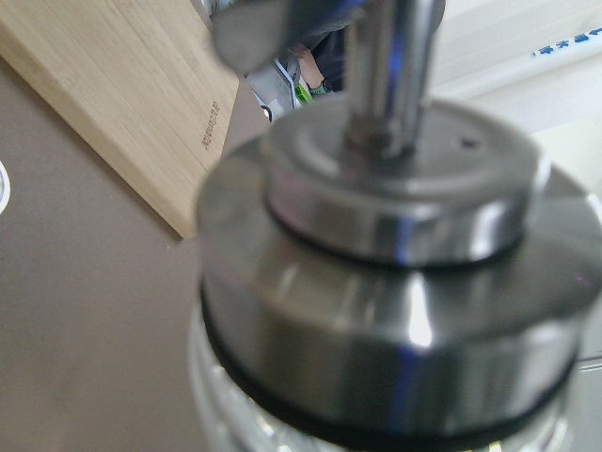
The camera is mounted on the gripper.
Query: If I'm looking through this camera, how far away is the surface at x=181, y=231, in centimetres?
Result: 34 cm.
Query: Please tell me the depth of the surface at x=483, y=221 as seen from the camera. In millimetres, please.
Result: 143 mm.
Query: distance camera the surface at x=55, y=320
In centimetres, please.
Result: 23 cm.
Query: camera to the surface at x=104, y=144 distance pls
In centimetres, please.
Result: 28 cm.
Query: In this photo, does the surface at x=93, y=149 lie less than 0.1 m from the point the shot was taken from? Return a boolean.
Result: False
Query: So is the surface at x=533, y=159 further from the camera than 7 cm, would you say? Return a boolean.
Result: True
